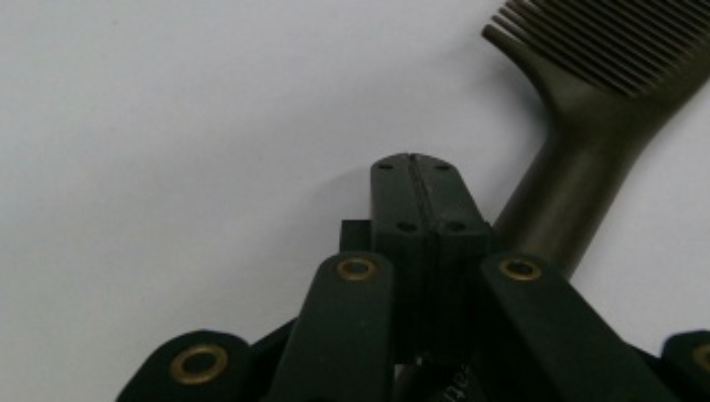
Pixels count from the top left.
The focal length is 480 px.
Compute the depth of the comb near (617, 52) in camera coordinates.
0.094 meters
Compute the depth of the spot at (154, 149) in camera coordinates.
0.112 meters
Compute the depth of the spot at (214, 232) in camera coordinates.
0.105 meters
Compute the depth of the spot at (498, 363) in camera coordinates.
0.065 meters
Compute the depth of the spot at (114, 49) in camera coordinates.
0.120 meters
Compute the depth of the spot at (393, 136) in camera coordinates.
0.110 meters
